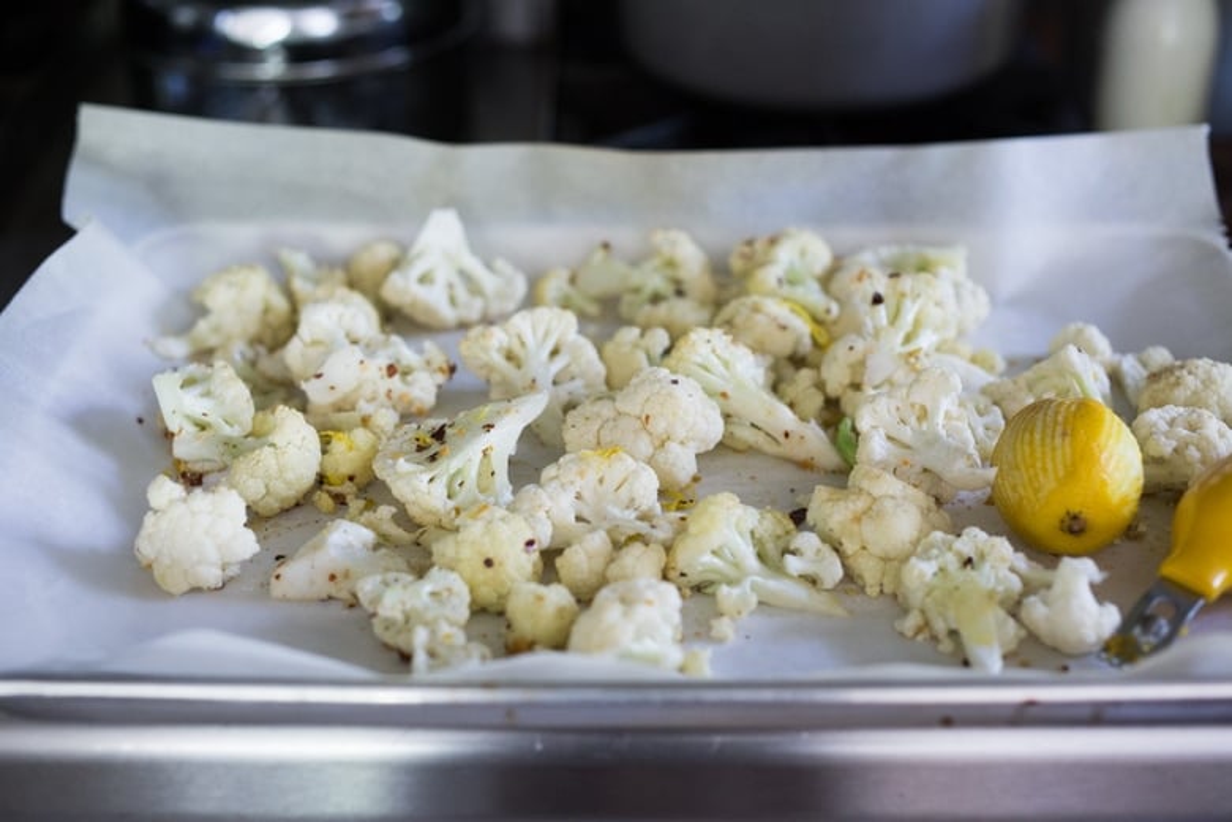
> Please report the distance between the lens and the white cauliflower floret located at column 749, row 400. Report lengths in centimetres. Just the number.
87.6
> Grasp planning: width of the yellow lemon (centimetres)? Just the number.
5.6
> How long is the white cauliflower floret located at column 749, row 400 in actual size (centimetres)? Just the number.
8.3
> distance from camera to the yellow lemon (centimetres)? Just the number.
79.1
